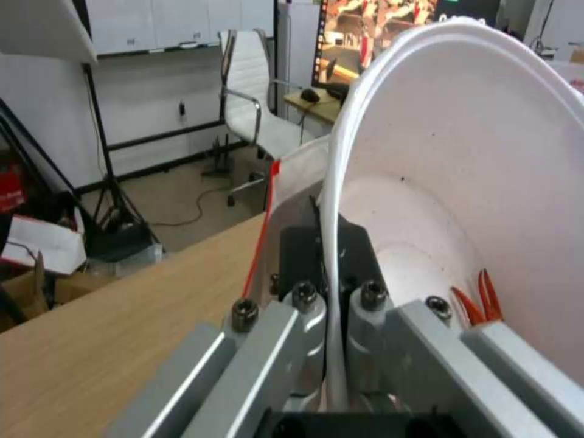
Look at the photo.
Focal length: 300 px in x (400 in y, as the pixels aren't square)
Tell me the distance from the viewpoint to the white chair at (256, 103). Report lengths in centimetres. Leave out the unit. 188.3
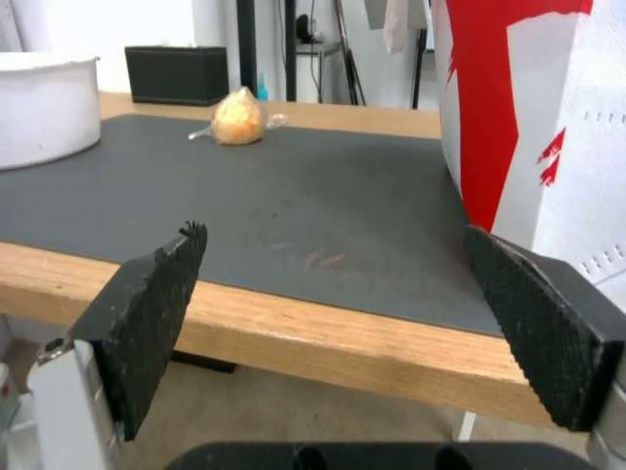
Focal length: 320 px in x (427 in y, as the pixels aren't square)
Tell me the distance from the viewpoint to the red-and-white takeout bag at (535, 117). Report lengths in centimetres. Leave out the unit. 17.3
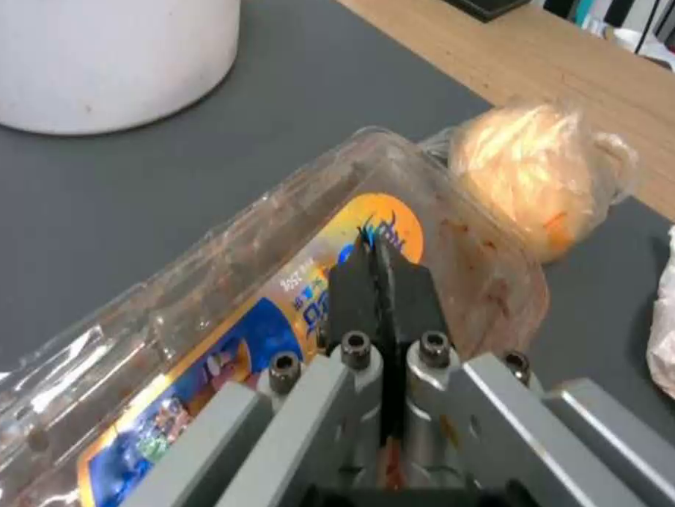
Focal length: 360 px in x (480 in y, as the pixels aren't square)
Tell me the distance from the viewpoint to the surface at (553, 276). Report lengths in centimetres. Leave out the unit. 19.3
